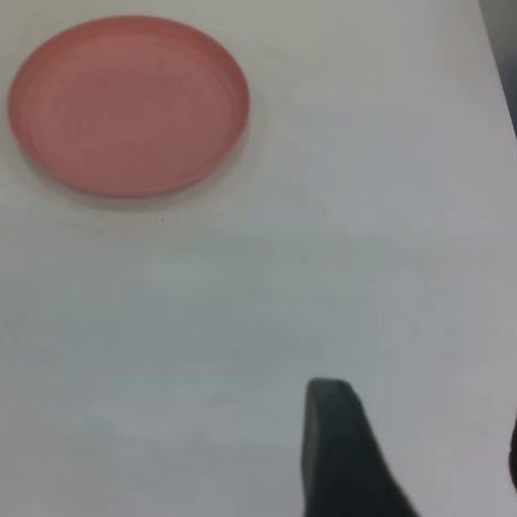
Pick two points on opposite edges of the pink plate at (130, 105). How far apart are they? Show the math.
Physical size: about 20.4 cm
Edges: (9, 106), (248, 106)
Apparent size = 248 - 9 = 239 px
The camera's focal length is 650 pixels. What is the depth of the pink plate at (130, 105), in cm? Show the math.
Distance from the camera = focal length * physical size / apparent size = 650 * 20.4 / 239 = 55.5 cm
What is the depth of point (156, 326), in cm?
47.0
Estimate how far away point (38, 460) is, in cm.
42.3
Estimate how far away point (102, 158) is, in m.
0.54
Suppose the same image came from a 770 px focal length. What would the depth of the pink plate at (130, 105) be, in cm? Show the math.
Distance from the camera = focal length * physical size / apparent size = 770 * 20.4 / 239 = 65.7 cm
